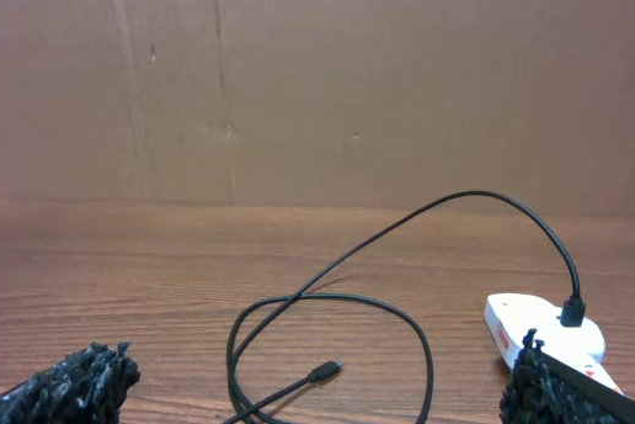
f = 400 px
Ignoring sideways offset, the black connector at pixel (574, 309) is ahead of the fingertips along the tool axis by 16.5 cm.
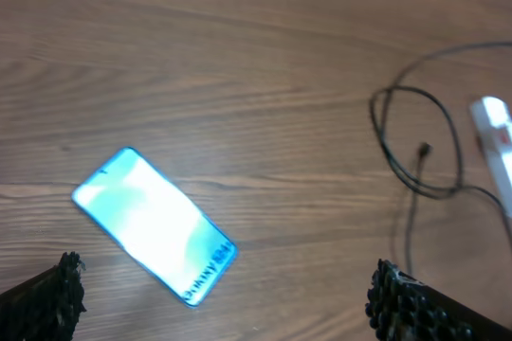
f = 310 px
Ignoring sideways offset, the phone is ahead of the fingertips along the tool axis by 17.8 cm.
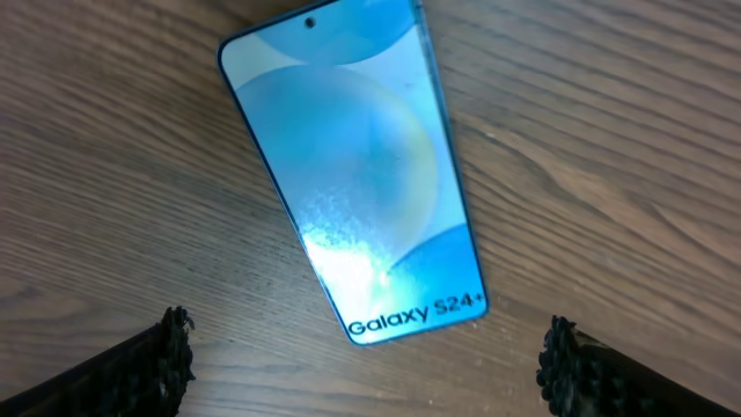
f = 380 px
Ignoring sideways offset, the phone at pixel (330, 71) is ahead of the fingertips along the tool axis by 7.6 cm.
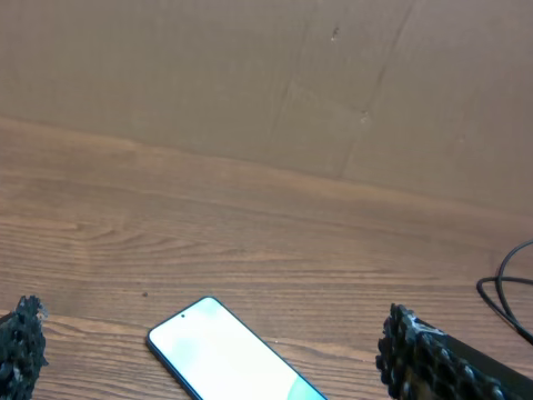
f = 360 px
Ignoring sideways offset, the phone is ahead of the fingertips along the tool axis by 12.0 cm.
